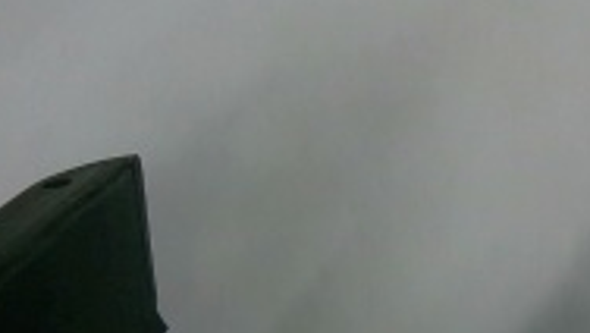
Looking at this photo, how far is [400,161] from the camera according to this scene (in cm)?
13.7

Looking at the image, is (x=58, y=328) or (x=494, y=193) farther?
(x=494, y=193)

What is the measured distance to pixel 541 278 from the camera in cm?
12.5

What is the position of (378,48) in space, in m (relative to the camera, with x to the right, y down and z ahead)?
(0.019, -0.026, 0.148)

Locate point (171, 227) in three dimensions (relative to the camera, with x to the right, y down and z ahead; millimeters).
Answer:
(-22, 11, 134)

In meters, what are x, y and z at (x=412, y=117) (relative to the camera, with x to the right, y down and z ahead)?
(0.025, -0.010, 0.141)

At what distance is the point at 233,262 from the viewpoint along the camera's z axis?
0.131 m

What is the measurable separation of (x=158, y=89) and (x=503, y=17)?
0.077 m

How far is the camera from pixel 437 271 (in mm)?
127

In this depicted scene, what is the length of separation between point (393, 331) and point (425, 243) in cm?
1.8

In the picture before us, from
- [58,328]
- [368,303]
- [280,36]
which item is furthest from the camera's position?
[280,36]

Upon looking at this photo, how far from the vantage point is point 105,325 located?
85 millimetres

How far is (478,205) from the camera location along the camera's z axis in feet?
0.434

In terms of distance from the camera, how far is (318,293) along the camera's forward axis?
0.418 ft

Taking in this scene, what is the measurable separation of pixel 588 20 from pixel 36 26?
0.398 feet

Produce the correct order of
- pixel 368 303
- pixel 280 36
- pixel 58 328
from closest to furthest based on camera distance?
pixel 58 328, pixel 368 303, pixel 280 36

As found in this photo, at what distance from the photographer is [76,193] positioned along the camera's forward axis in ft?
0.275

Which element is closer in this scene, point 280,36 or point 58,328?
point 58,328

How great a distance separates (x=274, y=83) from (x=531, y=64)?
0.185 ft

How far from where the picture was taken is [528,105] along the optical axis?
14.0 centimetres

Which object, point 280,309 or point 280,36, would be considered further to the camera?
point 280,36

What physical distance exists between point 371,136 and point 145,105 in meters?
0.046

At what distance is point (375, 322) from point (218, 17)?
74 millimetres
